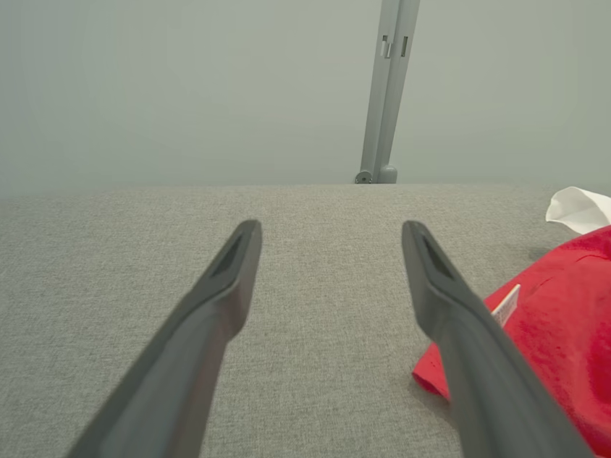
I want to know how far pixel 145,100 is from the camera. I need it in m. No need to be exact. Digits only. 0.61
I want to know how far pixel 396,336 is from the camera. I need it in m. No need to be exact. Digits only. 0.23
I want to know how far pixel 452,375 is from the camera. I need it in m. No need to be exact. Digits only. 0.07
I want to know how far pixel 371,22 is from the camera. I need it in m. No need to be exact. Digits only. 0.58
